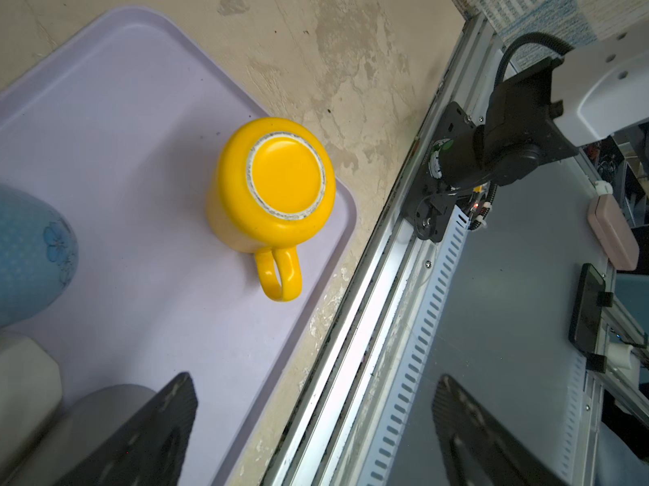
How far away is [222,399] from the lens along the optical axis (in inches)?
8.90

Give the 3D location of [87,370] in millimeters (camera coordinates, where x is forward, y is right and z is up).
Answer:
(187, -164, -83)

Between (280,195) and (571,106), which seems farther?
(571,106)

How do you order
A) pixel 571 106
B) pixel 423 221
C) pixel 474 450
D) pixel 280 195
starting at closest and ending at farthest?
pixel 474 450 < pixel 280 195 < pixel 571 106 < pixel 423 221

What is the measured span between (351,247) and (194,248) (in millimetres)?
156

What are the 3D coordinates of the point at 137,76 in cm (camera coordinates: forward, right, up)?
(21.5, -15.2, 12.7)

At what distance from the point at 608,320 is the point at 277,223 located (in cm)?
68.9

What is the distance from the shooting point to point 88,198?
19.4 cm

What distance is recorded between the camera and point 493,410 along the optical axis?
379 mm

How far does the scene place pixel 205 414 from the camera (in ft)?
0.720

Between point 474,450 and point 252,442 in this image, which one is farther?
point 252,442

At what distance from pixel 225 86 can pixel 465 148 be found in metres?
0.266

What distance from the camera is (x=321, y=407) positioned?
10.68 inches

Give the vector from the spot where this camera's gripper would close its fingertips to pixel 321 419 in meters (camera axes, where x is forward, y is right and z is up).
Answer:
(0.173, -0.001, -0.113)

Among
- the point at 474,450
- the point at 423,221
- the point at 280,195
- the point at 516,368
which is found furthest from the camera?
the point at 516,368

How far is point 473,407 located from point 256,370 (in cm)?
20.1

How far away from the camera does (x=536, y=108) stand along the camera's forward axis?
0.241 metres

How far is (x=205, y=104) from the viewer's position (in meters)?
0.238

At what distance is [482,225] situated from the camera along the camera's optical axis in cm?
40.1

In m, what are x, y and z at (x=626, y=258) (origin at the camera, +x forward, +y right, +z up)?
(0.573, 0.619, -0.029)

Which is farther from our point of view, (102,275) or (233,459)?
(233,459)

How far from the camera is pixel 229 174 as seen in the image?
152mm

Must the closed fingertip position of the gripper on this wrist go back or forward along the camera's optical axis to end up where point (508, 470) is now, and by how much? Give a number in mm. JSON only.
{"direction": "back", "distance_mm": 35}

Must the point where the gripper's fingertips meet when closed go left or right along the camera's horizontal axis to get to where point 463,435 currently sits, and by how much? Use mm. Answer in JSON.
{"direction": "right", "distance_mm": 40}

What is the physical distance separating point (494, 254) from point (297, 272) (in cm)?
35.3

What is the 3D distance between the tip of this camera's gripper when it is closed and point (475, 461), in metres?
0.047

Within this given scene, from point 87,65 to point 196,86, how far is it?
7.5 cm
